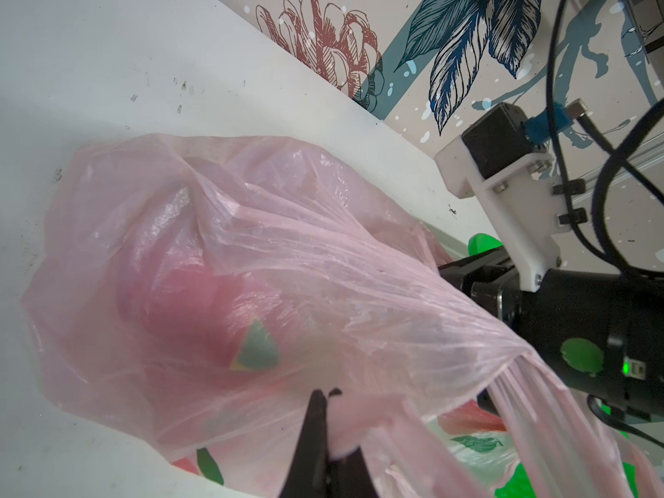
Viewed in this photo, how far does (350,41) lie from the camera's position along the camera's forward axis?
19.39 inches

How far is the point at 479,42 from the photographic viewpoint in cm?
51.1

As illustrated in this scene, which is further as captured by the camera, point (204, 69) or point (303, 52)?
point (303, 52)

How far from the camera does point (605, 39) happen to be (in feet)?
1.68

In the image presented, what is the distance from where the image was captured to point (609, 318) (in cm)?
13.5

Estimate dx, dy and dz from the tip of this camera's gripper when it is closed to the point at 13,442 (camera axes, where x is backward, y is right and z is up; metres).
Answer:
(-0.046, -0.161, -0.044)

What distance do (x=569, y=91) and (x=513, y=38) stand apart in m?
0.19

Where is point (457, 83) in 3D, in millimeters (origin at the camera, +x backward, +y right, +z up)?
(-567, 253, 314)

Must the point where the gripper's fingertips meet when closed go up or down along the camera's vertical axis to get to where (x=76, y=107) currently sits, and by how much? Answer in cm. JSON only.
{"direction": "up", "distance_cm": 16.1}

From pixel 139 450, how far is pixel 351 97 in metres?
0.59

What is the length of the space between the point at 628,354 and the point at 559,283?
0.128ft

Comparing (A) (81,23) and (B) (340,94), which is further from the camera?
(B) (340,94)

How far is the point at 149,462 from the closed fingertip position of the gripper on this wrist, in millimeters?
149

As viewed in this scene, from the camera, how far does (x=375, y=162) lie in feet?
1.65

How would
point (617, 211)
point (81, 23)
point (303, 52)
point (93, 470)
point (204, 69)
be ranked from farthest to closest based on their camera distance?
point (617, 211) > point (303, 52) > point (204, 69) > point (81, 23) > point (93, 470)

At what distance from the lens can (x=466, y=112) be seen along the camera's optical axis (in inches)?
24.33

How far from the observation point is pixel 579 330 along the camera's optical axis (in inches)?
5.58

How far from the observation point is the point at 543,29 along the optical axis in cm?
49.8

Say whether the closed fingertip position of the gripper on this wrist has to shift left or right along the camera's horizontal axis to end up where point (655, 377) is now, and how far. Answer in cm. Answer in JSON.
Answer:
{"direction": "right", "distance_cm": 14.0}

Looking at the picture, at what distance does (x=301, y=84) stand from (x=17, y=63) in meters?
0.34

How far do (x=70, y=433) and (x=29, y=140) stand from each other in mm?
192

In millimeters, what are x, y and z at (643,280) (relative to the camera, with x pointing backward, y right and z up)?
(-136, 146, -14)

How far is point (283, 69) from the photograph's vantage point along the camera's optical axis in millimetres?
451

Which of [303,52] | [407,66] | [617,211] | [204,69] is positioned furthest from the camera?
[617,211]

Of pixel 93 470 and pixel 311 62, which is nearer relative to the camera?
pixel 93 470

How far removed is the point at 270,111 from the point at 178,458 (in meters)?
0.37

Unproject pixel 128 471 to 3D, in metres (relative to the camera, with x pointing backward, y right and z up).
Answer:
(-0.162, -0.119, -0.121)
